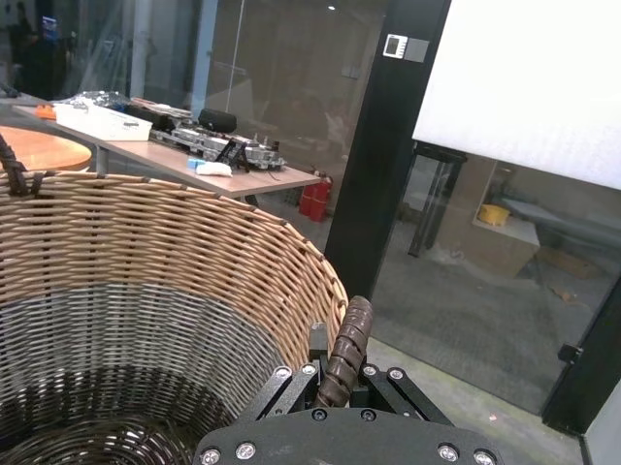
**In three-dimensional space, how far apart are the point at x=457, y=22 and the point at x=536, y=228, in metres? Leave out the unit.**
0.89

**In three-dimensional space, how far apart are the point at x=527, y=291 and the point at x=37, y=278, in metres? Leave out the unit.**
1.77

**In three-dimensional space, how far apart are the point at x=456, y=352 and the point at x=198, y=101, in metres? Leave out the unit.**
2.00

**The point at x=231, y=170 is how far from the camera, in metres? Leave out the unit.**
1.60

